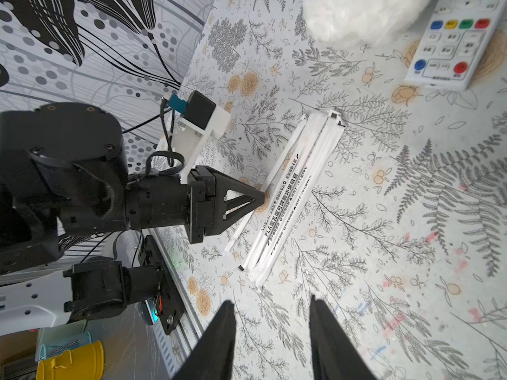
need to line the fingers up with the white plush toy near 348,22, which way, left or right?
right
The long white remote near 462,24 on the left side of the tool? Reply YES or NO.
NO
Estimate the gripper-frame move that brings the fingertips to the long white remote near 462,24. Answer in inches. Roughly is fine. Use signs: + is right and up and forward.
[6, 5, 6]
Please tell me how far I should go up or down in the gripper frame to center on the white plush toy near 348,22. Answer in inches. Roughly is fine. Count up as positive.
5
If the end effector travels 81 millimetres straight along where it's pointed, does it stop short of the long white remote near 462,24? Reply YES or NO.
YES
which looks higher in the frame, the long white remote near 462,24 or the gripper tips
the long white remote near 462,24
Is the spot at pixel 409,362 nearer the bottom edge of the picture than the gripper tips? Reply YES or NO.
YES
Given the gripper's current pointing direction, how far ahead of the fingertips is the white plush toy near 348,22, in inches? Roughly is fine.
7
